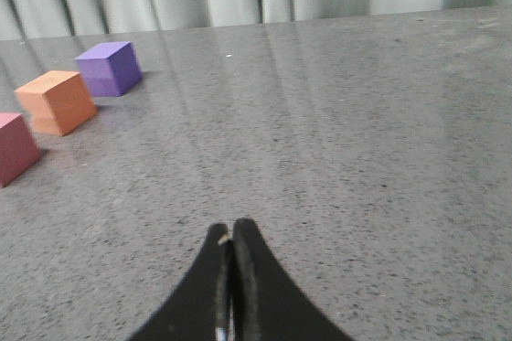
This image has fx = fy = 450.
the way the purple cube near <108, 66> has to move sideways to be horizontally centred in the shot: right.
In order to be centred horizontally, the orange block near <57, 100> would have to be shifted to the right.
